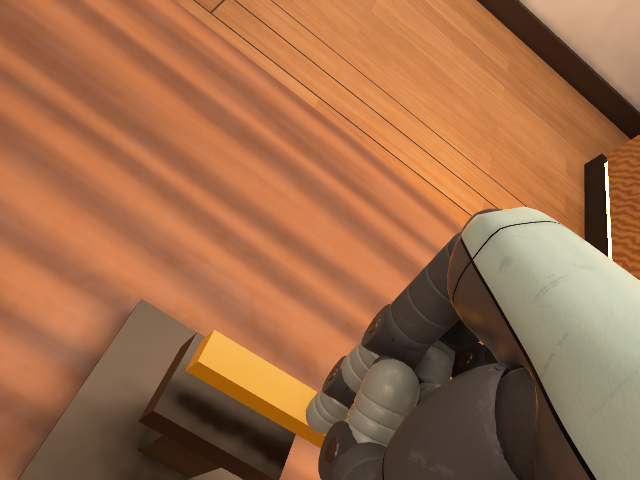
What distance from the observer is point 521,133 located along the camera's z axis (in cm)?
252.8

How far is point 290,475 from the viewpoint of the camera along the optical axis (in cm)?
38.5

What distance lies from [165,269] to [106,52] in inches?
8.15

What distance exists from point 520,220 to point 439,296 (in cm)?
3.2

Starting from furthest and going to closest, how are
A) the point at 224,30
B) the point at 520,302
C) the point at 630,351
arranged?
the point at 224,30 > the point at 520,302 > the point at 630,351

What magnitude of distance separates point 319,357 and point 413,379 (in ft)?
0.992

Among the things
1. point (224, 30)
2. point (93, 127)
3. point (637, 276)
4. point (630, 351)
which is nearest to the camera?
point (630, 351)

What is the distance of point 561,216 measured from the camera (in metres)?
2.374

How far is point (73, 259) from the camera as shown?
0.373 m

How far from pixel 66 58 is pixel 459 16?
266.7cm

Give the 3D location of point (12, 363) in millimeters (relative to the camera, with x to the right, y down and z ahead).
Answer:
(-186, 75, 326)

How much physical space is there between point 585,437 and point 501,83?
9.291ft

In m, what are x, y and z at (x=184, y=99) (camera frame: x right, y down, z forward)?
(-0.123, -0.128, 0.491)

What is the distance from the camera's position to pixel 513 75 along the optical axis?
2769 millimetres

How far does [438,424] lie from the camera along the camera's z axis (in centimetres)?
9.7

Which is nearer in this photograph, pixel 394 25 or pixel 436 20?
pixel 394 25

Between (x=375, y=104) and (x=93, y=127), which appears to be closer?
(x=93, y=127)

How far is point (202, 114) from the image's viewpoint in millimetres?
494

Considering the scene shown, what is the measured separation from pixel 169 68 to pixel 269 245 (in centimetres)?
19.1

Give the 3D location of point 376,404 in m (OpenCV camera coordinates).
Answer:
(0.015, 0.044, 0.145)

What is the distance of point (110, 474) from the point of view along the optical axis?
0.999ft

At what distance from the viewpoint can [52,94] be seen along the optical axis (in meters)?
0.422
